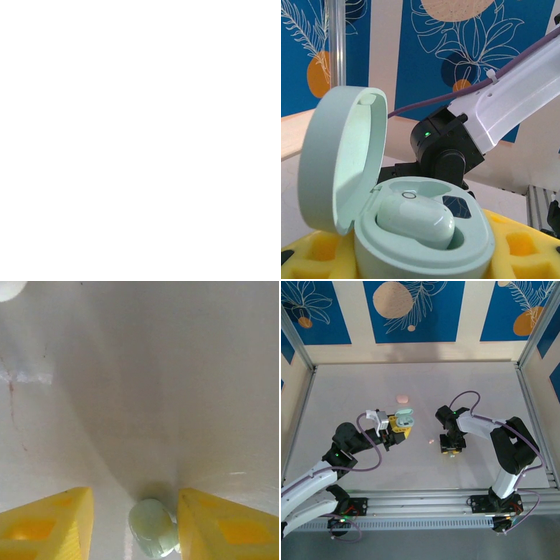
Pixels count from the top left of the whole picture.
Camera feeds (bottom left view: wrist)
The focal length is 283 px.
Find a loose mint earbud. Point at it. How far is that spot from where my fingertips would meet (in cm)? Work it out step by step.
Where the fingertips would meet: at (135, 501), depth ≈ 9.4 cm
Loose mint earbud: at (152, 528), depth ≈ 9.4 cm
Forward = object depth - fingertip depth = 9.4 - 9.4 = 0.0 cm
Right of the fingertips ≈ 0.6 cm
Down from the fingertips ≈ 0.9 cm
Total distance = √(forward² + right² + down²) = √(0.0² + 0.6² + 0.9²) = 1.1 cm
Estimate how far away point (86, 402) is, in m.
0.08
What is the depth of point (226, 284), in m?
0.06
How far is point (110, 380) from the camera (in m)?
0.07
